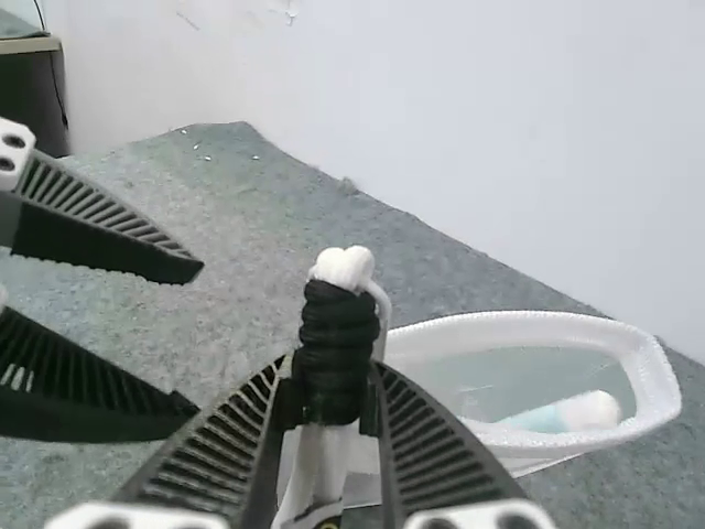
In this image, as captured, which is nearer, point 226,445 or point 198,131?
point 226,445

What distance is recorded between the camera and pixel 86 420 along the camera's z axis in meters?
0.137

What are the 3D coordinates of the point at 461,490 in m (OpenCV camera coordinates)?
(0.016, 0.037, 0.082)

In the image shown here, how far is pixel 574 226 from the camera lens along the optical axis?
0.481 m

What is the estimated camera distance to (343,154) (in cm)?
65.3

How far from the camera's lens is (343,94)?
0.642 m

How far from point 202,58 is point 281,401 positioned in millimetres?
820

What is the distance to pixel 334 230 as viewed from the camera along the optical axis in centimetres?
53.1

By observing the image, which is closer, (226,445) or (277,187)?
(226,445)

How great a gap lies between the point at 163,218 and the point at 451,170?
1.017 ft

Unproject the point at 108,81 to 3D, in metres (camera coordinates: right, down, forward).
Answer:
(-0.519, -0.378, 1.024)

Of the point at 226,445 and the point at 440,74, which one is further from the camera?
the point at 440,74

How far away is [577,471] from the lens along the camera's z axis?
338 mm

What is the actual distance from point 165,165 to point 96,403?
50.9 centimetres

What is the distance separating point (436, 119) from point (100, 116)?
86.4 centimetres

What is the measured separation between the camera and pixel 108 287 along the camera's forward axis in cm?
42.2

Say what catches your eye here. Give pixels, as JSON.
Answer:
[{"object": "pouch", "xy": [530, 374]}]

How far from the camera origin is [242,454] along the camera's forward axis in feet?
0.301
